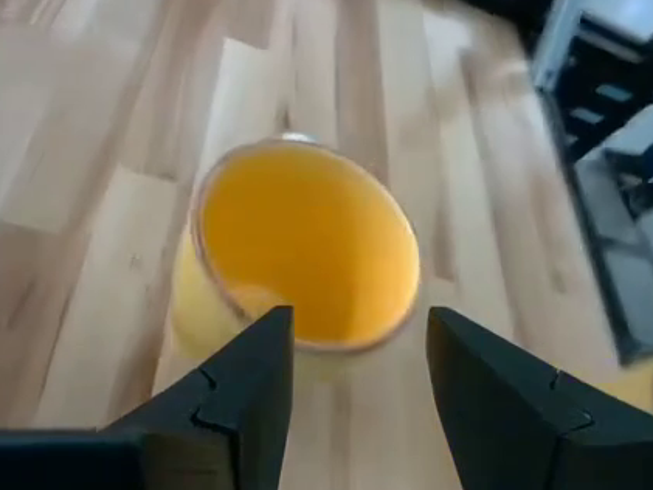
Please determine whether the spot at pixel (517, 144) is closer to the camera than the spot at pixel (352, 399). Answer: No.
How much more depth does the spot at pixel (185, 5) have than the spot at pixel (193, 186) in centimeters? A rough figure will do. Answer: Roughly 8 cm farther from the camera.
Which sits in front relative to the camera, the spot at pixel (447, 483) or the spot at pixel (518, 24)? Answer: It looks like the spot at pixel (447, 483) is nearer.
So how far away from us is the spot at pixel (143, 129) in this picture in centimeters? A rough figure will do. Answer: About 31 cm.
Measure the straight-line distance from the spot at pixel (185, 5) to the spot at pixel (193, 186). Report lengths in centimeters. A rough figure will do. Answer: Approximately 17 cm.
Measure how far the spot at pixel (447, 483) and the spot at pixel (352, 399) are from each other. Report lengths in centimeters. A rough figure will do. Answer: Somewhere around 7 cm.
